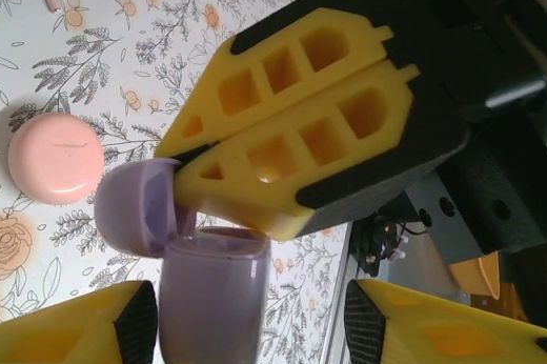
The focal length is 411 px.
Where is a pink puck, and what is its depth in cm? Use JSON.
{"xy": [56, 160], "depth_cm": 20.7}
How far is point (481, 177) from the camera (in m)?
0.11
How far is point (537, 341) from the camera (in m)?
0.06
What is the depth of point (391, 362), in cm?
6.7
